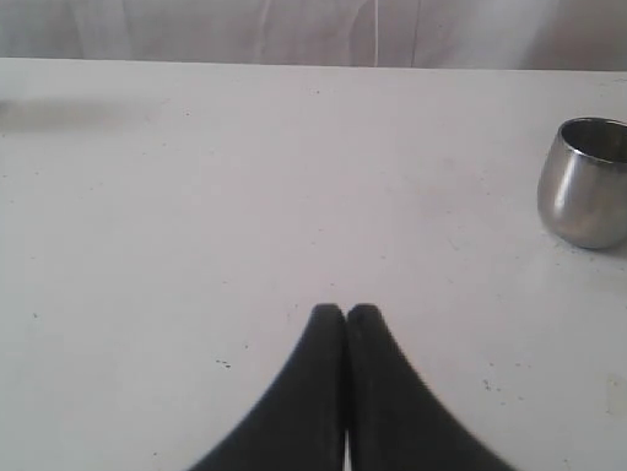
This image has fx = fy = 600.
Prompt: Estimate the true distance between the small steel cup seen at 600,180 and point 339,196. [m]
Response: About 0.190 metres.

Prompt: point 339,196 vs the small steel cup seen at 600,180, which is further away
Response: Point 339,196.

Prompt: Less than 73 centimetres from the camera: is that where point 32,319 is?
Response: Yes.

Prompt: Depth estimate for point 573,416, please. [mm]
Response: About 310 millimetres.

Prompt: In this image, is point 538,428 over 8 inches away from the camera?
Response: Yes.

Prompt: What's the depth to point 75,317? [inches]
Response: About 14.4 inches.

